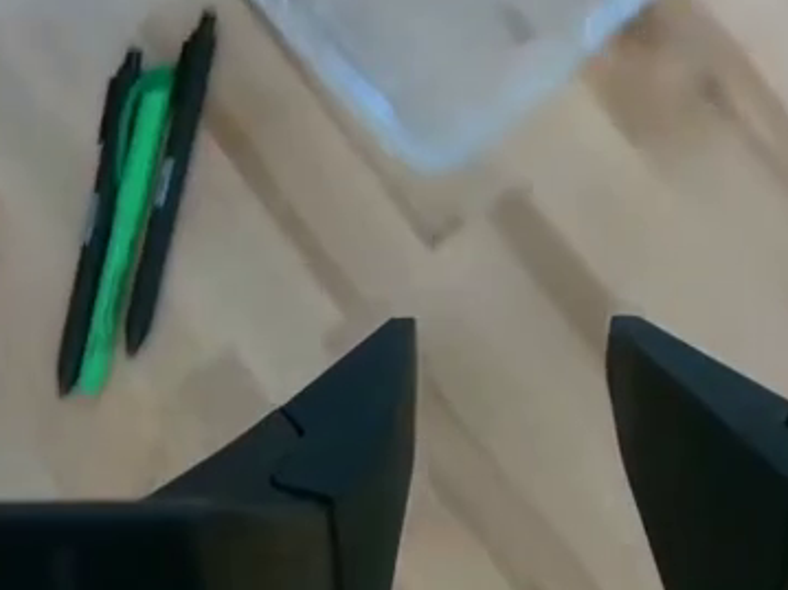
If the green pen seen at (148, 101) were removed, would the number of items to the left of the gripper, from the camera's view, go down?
yes
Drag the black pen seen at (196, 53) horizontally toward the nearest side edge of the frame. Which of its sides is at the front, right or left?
left
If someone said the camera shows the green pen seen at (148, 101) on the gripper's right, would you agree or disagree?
disagree
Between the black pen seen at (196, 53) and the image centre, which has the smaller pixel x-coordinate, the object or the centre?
the object
